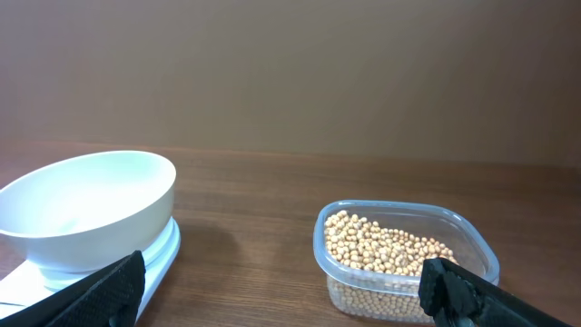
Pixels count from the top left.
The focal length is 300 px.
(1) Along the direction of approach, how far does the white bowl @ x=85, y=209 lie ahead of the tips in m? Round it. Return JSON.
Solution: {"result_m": 0.23}
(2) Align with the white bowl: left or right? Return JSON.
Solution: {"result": "left"}
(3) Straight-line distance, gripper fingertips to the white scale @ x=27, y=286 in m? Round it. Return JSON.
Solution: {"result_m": 0.33}
